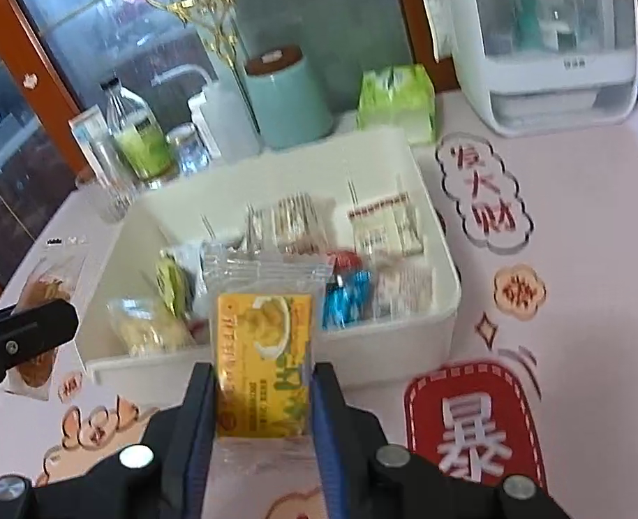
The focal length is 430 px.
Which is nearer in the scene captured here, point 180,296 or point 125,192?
point 180,296

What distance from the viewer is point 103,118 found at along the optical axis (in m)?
0.677

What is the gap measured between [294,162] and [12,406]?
17.73 inches

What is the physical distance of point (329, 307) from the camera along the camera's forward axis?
0.320 meters

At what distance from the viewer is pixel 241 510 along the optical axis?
0.910 ft

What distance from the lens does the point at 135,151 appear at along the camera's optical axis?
62.0 cm

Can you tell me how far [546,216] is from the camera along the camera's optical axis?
404mm

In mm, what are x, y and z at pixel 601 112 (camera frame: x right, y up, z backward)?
(400, 200, -474)

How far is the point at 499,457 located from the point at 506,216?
251 millimetres

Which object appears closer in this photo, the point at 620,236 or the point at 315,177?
the point at 620,236

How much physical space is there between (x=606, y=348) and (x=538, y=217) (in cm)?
16.3

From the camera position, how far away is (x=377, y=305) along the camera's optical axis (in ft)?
1.084

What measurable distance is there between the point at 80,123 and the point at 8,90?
0.235 metres

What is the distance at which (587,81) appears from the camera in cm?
41.8

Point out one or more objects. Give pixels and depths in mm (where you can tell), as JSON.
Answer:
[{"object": "yellow snack packet", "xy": [264, 355], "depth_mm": 111}, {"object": "bin", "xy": [442, 272]}]

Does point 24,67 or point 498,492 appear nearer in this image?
point 498,492

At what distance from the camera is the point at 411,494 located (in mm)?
66

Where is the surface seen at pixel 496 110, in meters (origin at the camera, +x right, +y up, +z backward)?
(0.230, 0.186, -0.488)
